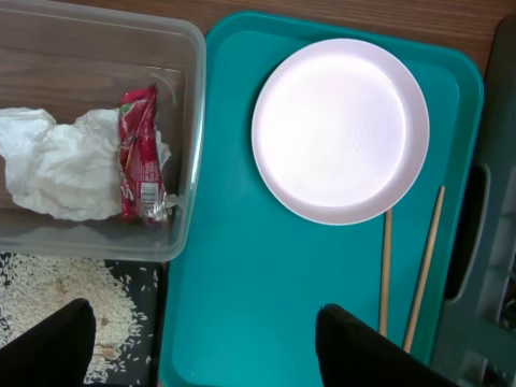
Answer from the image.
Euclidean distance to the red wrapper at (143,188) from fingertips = 23.8 centimeters.
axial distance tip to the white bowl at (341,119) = 29.7 centimeters.
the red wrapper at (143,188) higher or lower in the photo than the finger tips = Higher.
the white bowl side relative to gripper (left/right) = Right.
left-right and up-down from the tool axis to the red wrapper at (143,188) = Left: 5.9 centimeters; down: 6.6 centimeters.
